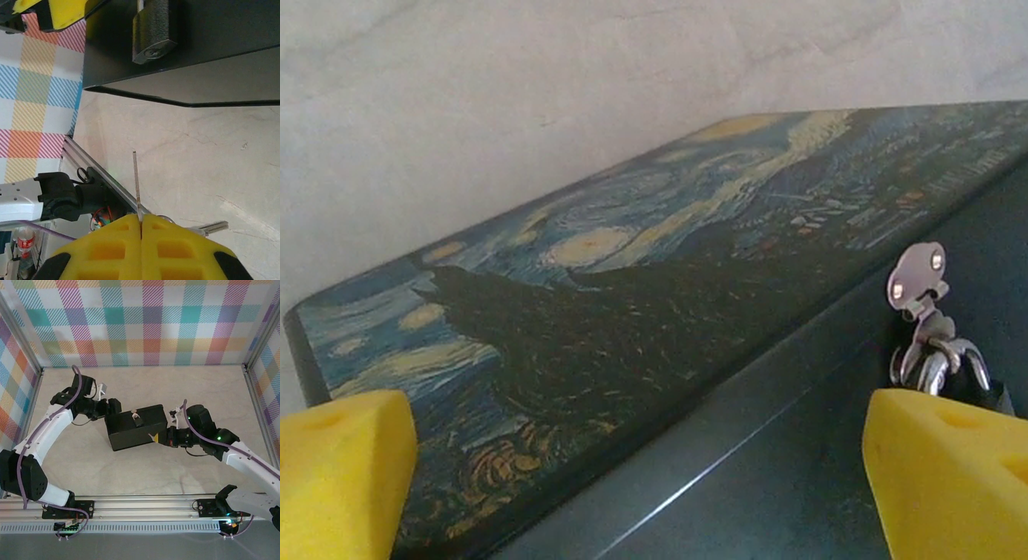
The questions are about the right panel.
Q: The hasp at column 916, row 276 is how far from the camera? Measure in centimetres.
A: about 13.5 cm
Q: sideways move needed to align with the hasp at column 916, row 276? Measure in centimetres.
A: 6.3 cm to the right
